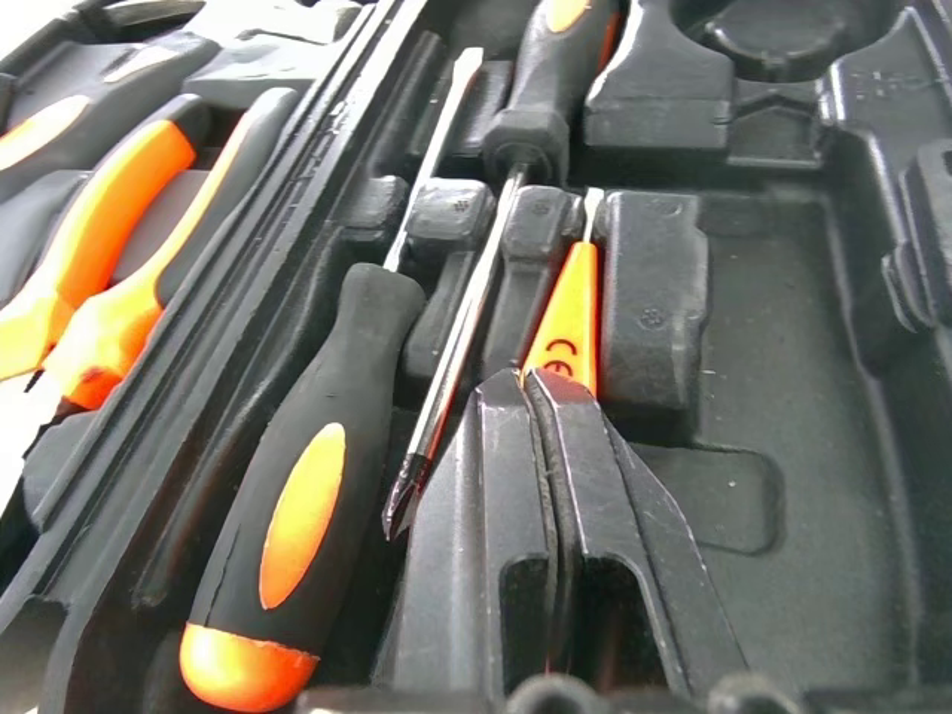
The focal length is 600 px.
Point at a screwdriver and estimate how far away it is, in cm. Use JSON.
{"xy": [275, 579], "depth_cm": 9.3}
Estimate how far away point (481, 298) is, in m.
0.125
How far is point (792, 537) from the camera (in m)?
0.099
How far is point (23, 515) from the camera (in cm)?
11.1
